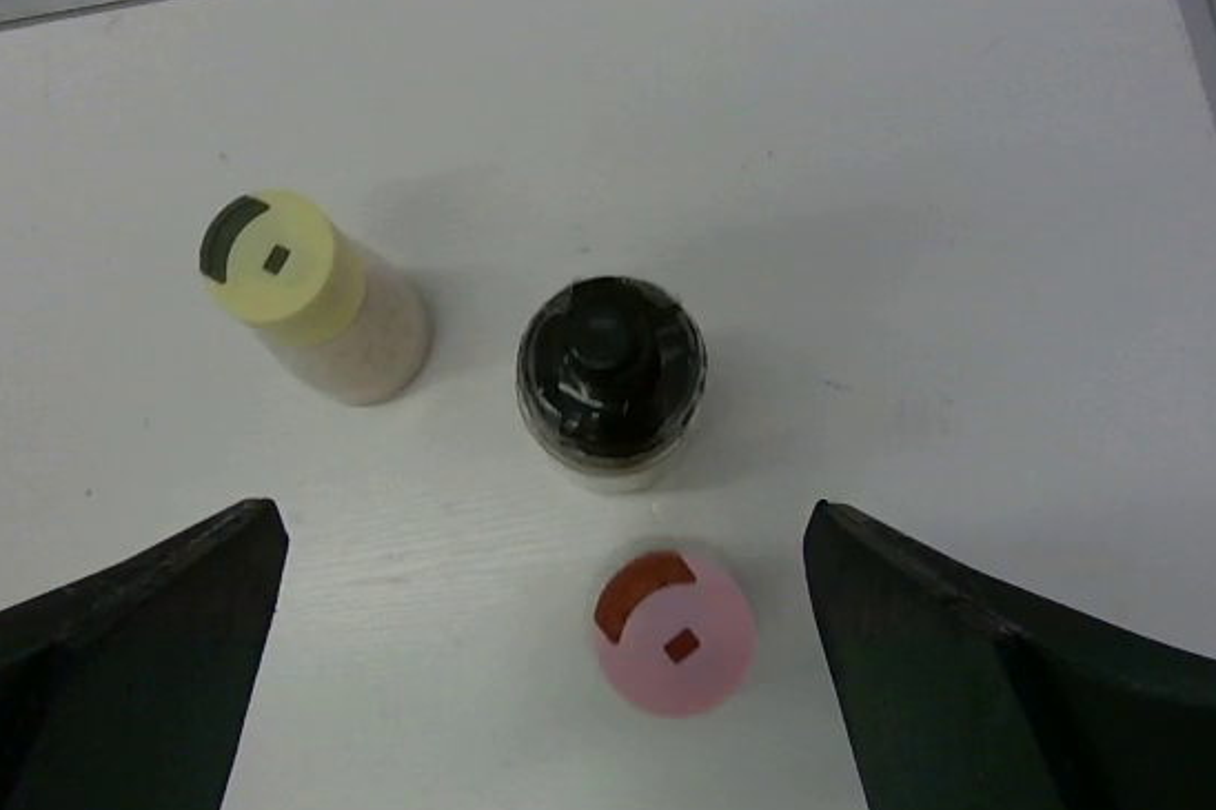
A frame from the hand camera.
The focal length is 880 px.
I'd like to know the width of the rounder black-lidded jar at pixel [609, 373].
[A] 6 centimeters
[B] 3 centimeters
Answer: A
The yellow-capped jar at pixel [311, 287] and the pink-capped jar at pixel [673, 633]: distance?
[A] 15 centimeters
[B] 9 centimeters
[C] 5 centimeters
[D] 26 centimeters
Answer: A
Please compare the yellow-capped jar at pixel [311, 287] and the rounder black-lidded jar at pixel [609, 373] and say which is nearer to the camera.
[A] the rounder black-lidded jar
[B] the yellow-capped jar
Answer: A
How far back from the lens is the pink-capped jar at pixel [673, 633]?
[A] 25 centimeters
[B] 13 centimeters
[C] 48 centimeters
[D] 95 centimeters
Answer: A
